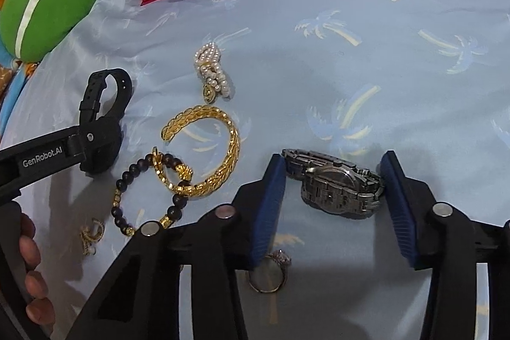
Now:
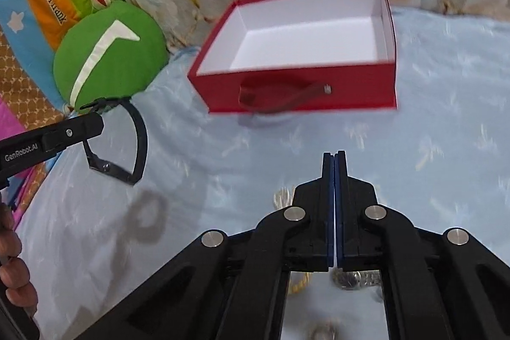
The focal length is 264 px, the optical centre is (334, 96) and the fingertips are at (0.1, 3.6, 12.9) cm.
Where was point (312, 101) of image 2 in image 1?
out of view
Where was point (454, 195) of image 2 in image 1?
[450, 28]
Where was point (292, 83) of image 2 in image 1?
out of view
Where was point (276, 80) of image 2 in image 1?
out of view
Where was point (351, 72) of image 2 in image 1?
out of view
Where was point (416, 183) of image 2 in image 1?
[396, 13]
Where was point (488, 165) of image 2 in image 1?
[488, 2]
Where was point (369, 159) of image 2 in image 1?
out of view
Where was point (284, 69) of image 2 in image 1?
out of view
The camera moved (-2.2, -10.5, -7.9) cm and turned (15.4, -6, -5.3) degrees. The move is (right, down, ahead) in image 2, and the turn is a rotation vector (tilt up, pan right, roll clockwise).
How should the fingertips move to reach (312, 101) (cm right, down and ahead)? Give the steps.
In image 1: out of view, so can't triangulate
Estimated depth: about 39.3 cm
Right of the camera = (x - centre x) * depth / focal length = (312 - 334) * 39.3 / 264 = -3.3 cm
Down from the camera = (y - centre y) * depth / focal length = (101 - 96) * 39.3 / 264 = 0.7 cm
Offset = (right, down, depth) - fingertips = (-3.3, 0.7, 39.3) - (0.1, 3.6, 12.9) = (-3.4, -2.9, 26.4) cm
Between the fingers? no
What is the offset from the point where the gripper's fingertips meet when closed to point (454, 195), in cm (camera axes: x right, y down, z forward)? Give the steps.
In image 1: (450, 28)
Lens distortion: too large to triangulate
Estimated depth: about 26.0 cm
Right of the camera: about 13.5 cm
Down from the camera: about 11.1 cm
Offset = (right, down, depth) - fingertips = (13.5, 11.1, 26.0) - (0.1, 3.6, 12.9) = (13.4, 7.5, 13.1) cm
Between the fingers? no
